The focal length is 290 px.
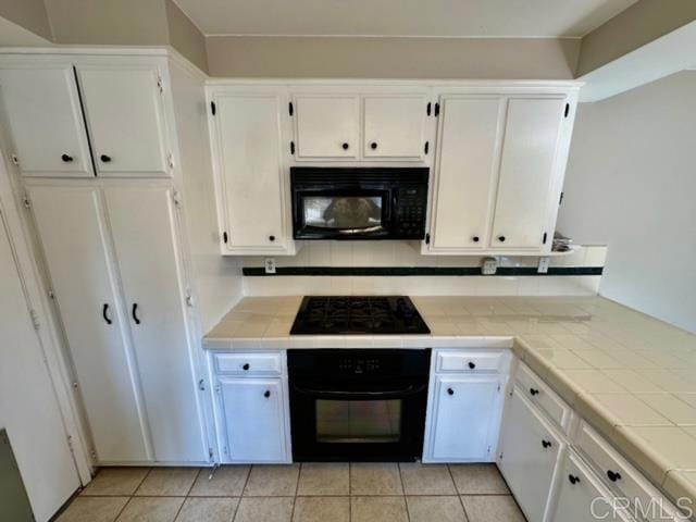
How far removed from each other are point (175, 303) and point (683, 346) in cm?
256

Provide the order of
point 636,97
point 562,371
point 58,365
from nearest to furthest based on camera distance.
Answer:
1. point 562,371
2. point 58,365
3. point 636,97

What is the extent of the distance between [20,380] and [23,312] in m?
0.32

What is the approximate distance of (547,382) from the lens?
128cm

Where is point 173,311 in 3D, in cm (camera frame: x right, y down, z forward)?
(-89, 26, 145)

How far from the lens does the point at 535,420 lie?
4.46 ft

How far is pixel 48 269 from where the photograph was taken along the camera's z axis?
1.41 metres

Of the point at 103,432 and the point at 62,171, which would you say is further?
the point at 103,432

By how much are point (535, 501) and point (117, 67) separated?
108 inches

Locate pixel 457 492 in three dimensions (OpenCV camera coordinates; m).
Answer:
(0.63, 1.33, 1.64)

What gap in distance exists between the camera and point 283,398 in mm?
1614

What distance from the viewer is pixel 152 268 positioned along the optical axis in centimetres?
140

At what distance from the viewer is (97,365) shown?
5.01 ft

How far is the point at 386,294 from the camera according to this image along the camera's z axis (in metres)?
2.13

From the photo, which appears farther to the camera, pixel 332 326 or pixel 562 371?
pixel 332 326

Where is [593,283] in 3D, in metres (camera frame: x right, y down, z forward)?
(1.82, 0.17, 2.11)

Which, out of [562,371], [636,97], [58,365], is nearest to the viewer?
[562,371]

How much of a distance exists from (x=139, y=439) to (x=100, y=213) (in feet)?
4.20

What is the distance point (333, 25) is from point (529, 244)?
1671 millimetres

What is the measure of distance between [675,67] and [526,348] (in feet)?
5.32

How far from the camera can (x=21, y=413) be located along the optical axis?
4.42 feet

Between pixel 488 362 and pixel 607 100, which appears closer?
pixel 488 362

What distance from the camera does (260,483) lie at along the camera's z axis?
1.69 meters
